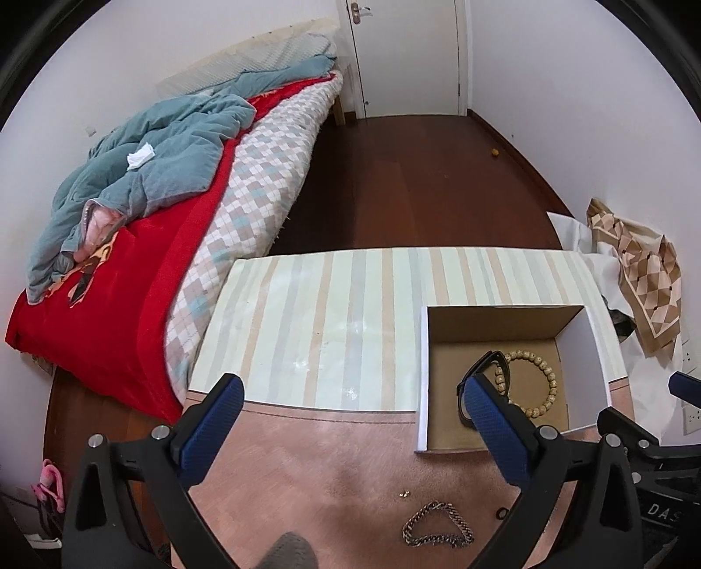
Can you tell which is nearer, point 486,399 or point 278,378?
point 486,399

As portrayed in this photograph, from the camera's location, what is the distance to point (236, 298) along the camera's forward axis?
13.72 inches

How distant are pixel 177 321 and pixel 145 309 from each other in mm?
56

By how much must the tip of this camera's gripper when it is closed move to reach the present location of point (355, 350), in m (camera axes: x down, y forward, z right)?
(0.023, 0.156, 0.004)

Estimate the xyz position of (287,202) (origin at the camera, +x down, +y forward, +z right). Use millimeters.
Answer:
(-196, 520, -136)

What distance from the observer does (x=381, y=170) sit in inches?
51.23

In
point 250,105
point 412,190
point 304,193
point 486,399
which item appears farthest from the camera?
point 304,193

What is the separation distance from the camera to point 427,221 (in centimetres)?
103.2

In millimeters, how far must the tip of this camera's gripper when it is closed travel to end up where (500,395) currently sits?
72

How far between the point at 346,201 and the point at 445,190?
471 mm

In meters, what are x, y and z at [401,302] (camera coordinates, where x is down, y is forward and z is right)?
(0.006, 0.313, 0.057)

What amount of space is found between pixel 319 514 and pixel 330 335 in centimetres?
19.6

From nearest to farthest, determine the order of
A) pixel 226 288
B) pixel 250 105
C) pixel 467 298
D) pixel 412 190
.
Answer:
pixel 467 298 → pixel 226 288 → pixel 250 105 → pixel 412 190

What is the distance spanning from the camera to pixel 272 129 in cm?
65.5

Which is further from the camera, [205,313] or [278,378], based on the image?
[205,313]

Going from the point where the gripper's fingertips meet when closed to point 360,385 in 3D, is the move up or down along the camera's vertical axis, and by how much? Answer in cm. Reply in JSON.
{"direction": "down", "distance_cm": 5.6}

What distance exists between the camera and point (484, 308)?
0.218 metres

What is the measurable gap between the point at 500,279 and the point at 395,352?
171 millimetres

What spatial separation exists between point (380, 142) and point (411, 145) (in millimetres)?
200

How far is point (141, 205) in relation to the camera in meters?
0.477

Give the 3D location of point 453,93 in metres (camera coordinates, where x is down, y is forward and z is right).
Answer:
(-1.654, 1.607, 0.816)

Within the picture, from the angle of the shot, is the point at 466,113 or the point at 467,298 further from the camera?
the point at 466,113

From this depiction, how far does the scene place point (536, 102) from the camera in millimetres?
843

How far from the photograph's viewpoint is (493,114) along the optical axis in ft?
4.467

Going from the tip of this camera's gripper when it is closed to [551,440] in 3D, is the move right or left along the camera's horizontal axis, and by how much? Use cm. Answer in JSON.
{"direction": "right", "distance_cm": 6.0}

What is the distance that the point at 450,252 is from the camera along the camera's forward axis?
1.134 feet

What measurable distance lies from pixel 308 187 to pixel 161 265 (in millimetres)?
1091
